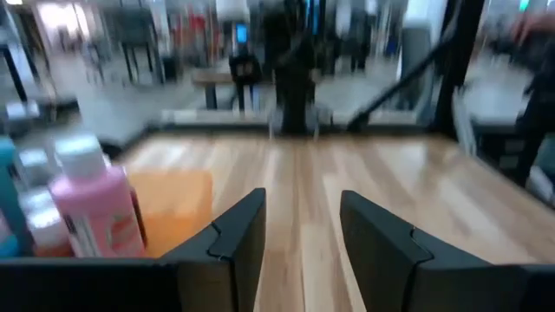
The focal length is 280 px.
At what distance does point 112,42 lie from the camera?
4184mm

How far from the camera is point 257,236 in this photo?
0.086 m

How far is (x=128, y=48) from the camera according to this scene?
166.50 inches

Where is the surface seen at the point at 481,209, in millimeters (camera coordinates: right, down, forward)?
(292, 74, 401)

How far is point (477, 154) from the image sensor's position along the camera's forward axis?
0.574 m

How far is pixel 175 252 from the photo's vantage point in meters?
0.062

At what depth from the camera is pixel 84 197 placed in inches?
7.72

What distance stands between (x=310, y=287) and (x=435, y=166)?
14.82 inches

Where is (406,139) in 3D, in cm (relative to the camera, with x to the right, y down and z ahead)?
(30.0, -4.6, 66.2)

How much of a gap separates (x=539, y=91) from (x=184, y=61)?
4434mm

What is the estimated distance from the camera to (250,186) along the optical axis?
462 millimetres

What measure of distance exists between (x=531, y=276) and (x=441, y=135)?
2.442 ft

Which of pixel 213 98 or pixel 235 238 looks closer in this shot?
pixel 235 238

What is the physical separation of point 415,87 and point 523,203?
368 millimetres

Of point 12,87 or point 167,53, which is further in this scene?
point 167,53

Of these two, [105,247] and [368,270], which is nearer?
[368,270]

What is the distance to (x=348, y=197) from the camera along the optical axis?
9.8 cm
